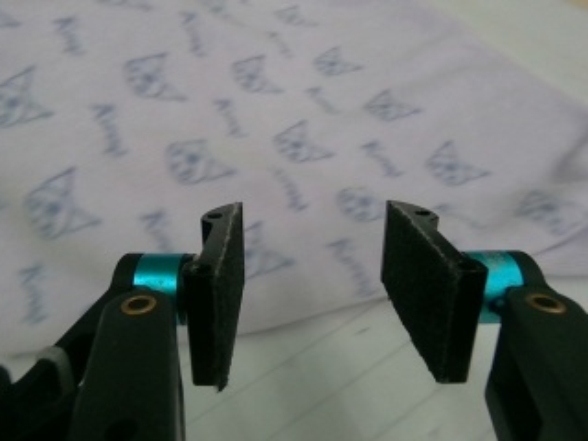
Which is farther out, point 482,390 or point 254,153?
point 254,153
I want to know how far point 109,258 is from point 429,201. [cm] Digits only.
15.3
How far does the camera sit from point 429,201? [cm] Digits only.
19.7
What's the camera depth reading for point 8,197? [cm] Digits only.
19.6
